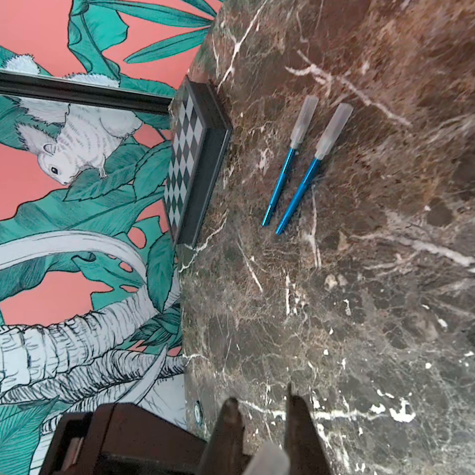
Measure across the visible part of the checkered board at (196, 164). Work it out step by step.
True size: about 25.5 cm
Edge pixels: (191, 245), (203, 84)
Apparent size = sqrt((203 - 191)^2 + (245 - 84)^2) = 161 px
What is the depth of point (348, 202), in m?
0.27
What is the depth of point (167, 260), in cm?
76.2
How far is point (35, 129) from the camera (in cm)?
68.4
